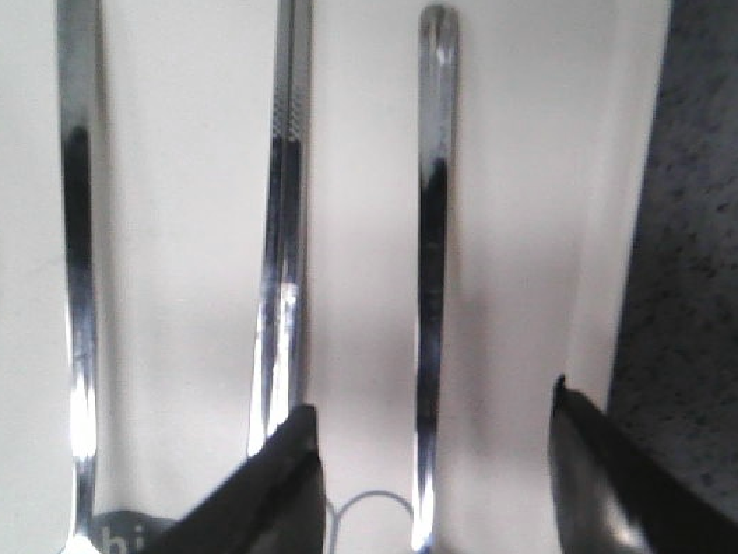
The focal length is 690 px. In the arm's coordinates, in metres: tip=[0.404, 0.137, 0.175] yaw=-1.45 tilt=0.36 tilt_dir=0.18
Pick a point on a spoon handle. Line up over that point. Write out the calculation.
Spoon handle: at (431, 235)
Spot straight below the gripper: (445, 384)
Error right in the image ≈ -0.002 m
Error up in the image ≈ 0.038 m
Image right, in the arm's axes = (cos(yaw), sin(yaw)) = (cos(-1.45), sin(-1.45)) = (0.121, -0.993)
Image up, in the arm's axes = (-sin(yaw), cos(yaw)) = (0.993, 0.121)
Move = error right * image right + error up * image up = -0.002 * (0.121, -0.993) + 0.038 * (0.993, 0.121) = (0.037, 0.007) m
New position = tip + move = (0.404, 0.137) + (0.037, 0.007) = (0.441, 0.144) m
Length of the move = sqrt(0.037^2 + 0.007^2) = 0.038 m
Lined up to begin with (within 0.02 m)? 0.038 >= 0.02, so no
